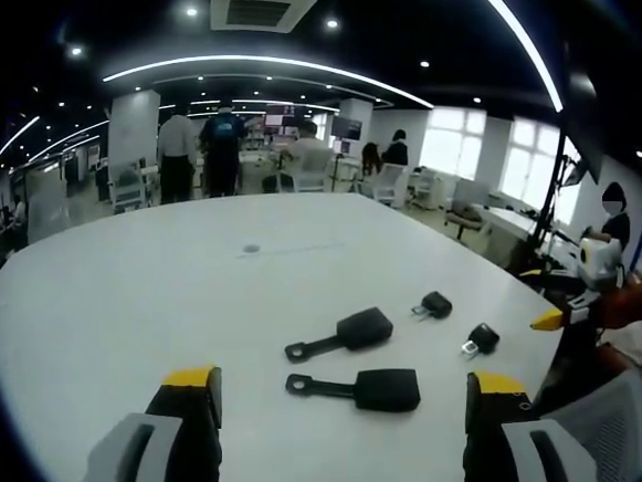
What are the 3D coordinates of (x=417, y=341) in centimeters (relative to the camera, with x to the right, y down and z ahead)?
(14.9, 15.4, 31.9)

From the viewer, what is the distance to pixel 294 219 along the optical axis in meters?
0.78

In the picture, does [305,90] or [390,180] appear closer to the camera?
[390,180]

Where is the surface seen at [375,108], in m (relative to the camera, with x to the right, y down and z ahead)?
(1.562, -4.097, 6.272)

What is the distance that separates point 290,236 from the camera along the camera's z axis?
25.31 inches

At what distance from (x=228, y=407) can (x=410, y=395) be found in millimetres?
205

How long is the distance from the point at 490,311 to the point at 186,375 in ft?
1.77

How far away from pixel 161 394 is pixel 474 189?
3979 millimetres

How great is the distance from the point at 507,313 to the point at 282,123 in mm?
4766

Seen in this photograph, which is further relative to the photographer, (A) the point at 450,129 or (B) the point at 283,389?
(A) the point at 450,129

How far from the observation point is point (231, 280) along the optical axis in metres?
0.42

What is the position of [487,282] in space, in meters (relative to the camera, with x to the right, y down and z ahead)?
(0.454, 0.103, 0.517)

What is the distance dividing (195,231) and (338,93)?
651.1 cm

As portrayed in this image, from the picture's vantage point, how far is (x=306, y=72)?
166.79 inches

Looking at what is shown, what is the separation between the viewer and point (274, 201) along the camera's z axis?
3.152 feet

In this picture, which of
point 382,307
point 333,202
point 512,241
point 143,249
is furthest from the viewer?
point 512,241

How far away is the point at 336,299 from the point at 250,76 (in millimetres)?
5783

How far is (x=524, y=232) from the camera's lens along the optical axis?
1.32 meters

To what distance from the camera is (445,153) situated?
4.66 meters

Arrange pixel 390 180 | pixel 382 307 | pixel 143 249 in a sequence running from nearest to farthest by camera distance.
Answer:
pixel 382 307 < pixel 143 249 < pixel 390 180

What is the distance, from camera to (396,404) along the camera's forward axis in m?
0.20

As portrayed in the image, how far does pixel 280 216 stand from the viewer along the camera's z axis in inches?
31.21

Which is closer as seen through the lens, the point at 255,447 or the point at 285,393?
the point at 255,447
